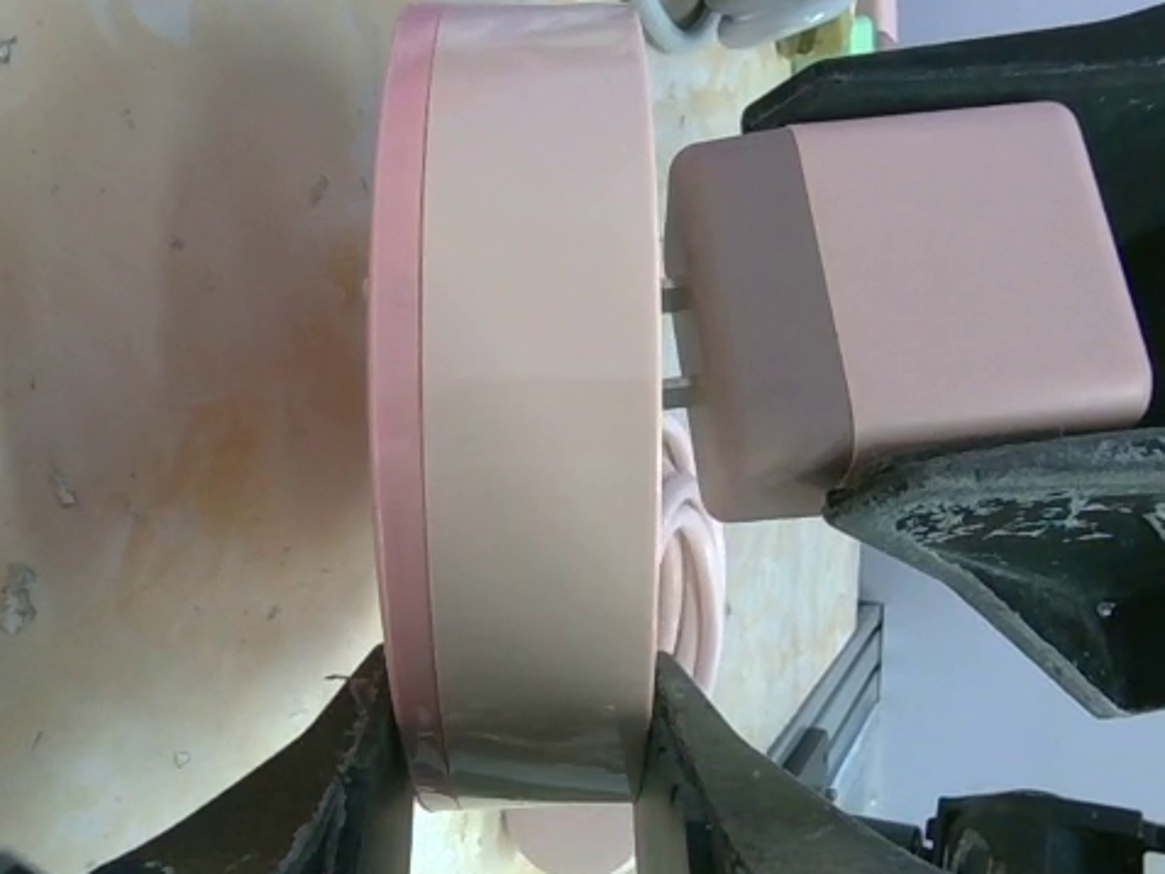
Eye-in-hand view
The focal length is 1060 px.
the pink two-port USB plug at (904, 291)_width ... 0.046 meters
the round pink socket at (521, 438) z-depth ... 0.100 meters
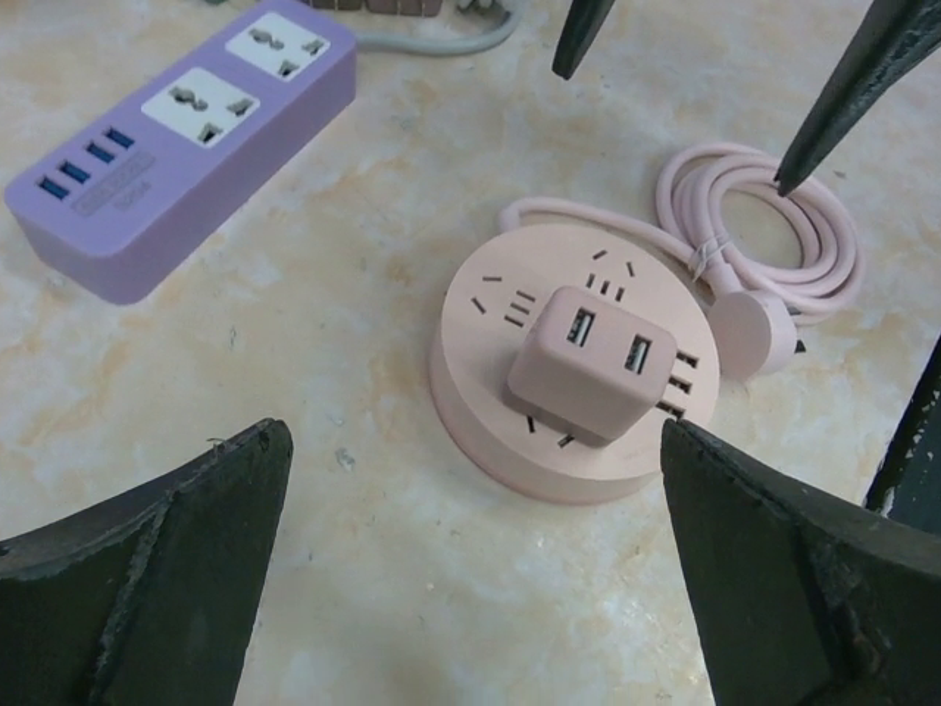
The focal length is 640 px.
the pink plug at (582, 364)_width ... 0.041 meters
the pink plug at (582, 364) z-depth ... 0.177 meters
